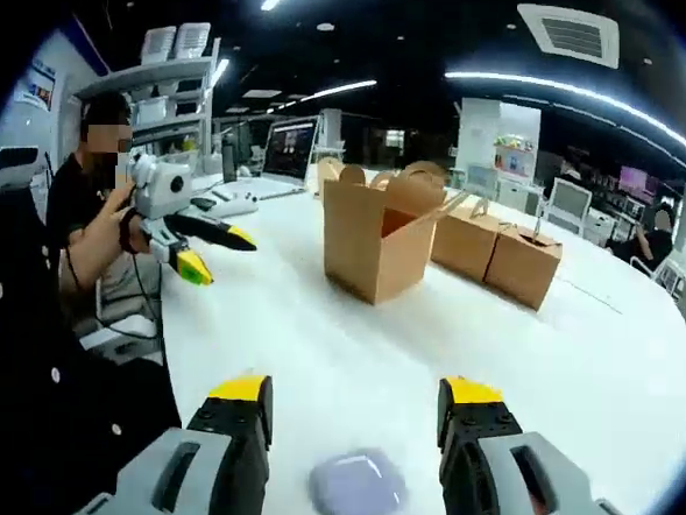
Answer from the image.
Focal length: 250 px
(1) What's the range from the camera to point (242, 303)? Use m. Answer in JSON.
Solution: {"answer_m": 0.262}
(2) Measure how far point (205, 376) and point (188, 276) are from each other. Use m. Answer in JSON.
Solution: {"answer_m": 0.106}
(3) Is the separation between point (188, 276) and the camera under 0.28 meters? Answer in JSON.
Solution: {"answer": true}
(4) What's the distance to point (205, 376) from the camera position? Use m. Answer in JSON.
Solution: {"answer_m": 0.168}
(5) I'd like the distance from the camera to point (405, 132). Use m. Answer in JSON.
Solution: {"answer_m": 4.725}
